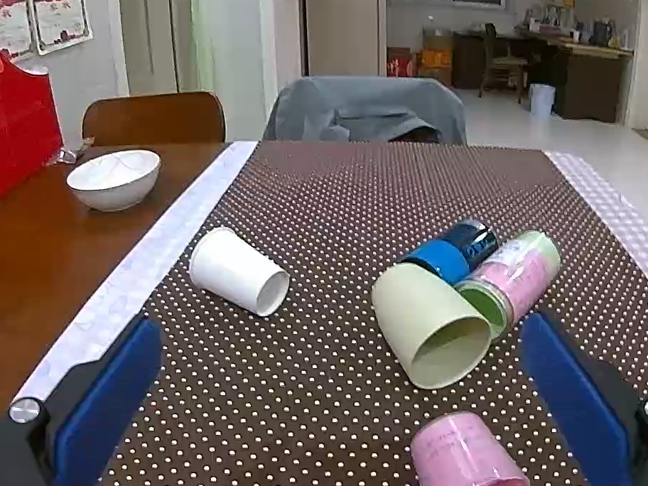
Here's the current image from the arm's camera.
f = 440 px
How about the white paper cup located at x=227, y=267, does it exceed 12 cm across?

no

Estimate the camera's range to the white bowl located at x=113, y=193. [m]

~0.617 m

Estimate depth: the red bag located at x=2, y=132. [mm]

~701 mm

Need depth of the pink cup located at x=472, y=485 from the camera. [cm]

~20.4 cm

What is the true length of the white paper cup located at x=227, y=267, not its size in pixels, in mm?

~106 mm

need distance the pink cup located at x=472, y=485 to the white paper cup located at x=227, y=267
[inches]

~12.0 in

